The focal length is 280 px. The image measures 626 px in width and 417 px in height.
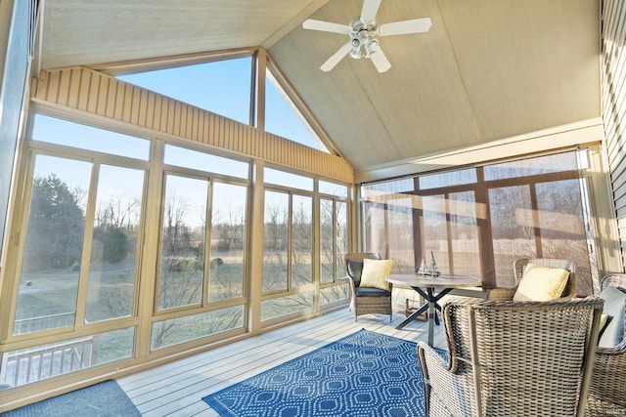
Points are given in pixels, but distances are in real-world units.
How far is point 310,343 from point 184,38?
410 cm

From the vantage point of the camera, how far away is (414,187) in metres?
5.50

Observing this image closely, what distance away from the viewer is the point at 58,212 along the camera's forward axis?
2.76m

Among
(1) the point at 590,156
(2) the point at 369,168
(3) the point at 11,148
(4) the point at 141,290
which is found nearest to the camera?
(3) the point at 11,148

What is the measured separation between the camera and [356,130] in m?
5.40

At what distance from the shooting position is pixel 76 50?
2.59 meters

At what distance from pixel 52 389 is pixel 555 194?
249 inches

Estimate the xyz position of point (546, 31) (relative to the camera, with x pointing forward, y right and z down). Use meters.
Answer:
(3.26, 2.70, -2.05)

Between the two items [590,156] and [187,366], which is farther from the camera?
[590,156]

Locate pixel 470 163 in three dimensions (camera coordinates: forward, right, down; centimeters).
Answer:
(479, 269, -77)

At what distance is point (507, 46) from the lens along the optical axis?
3486 millimetres

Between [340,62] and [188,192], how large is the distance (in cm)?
302

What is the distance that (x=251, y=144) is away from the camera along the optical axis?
4.38m

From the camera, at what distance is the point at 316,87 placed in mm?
4957

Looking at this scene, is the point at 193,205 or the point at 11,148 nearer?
the point at 11,148

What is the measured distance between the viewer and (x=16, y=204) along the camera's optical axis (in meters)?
2.52

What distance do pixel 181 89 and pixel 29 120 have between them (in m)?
1.60

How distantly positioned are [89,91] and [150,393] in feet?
10.1

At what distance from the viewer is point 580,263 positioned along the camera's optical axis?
378cm

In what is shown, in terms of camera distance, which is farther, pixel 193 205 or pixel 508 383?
pixel 193 205

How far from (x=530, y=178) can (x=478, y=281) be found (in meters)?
1.90

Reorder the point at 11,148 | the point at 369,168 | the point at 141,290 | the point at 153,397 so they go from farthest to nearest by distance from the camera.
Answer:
the point at 369,168 → the point at 141,290 → the point at 153,397 → the point at 11,148

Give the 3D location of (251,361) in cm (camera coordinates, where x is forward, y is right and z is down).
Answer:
(326, -71, 178)
